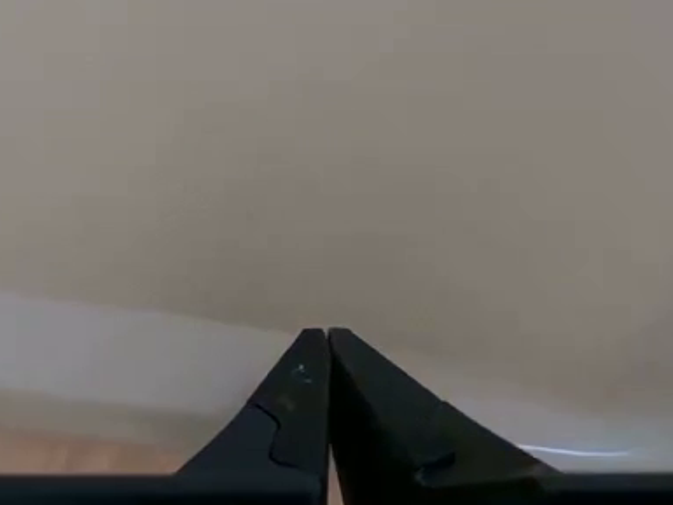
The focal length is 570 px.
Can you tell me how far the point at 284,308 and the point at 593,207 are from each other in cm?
8.0

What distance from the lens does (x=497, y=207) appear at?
14.1cm

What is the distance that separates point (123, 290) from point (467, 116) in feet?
0.295

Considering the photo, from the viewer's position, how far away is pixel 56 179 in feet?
0.394

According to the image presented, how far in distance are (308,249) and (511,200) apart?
50mm

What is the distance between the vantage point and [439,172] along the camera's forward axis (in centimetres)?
13.7

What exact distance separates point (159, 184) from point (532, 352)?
98 millimetres

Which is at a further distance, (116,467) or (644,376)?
(644,376)

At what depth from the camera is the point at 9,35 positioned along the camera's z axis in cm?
11.6

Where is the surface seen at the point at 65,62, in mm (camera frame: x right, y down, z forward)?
(-60, -42, 119)

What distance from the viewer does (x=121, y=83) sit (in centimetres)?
12.2

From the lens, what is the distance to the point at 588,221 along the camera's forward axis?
146mm

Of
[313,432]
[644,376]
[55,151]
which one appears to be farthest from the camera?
[644,376]

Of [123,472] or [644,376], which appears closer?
[123,472]

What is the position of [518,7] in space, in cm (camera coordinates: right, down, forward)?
(4.2, -5.7, 13.7)

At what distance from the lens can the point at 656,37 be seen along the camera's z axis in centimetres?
14.5

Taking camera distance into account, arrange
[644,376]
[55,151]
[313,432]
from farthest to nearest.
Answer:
[644,376]
[55,151]
[313,432]

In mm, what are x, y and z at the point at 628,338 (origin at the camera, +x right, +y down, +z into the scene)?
(72, 21, 149)

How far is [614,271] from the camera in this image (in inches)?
5.82

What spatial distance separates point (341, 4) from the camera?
130mm

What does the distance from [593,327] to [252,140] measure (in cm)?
9.5

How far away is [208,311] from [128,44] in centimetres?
6.3
